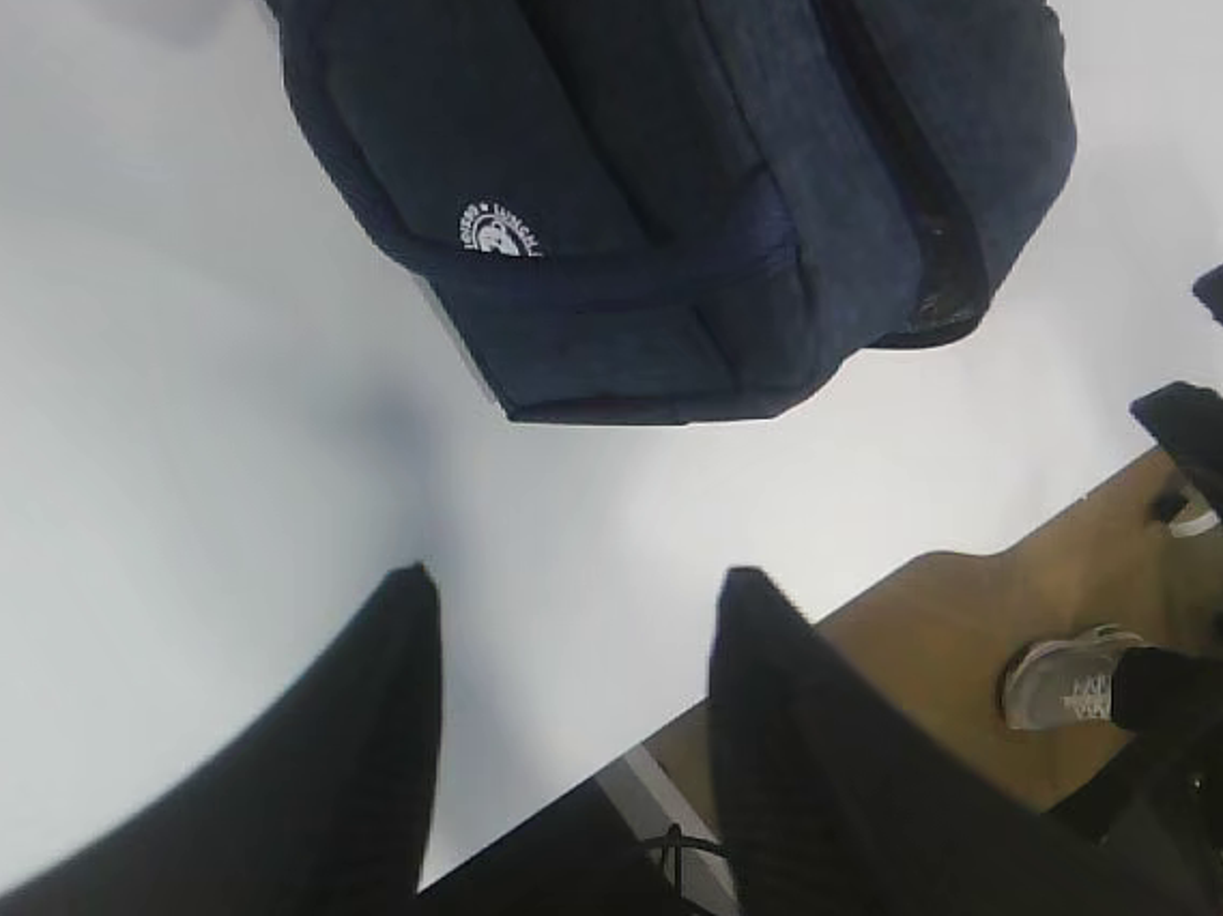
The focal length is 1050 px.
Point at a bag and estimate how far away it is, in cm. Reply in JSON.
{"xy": [695, 142], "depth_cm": 25.0}
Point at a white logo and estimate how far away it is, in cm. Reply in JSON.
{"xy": [488, 229], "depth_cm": 29.5}
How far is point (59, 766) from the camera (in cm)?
34.4
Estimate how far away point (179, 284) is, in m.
0.360
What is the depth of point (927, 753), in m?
0.081
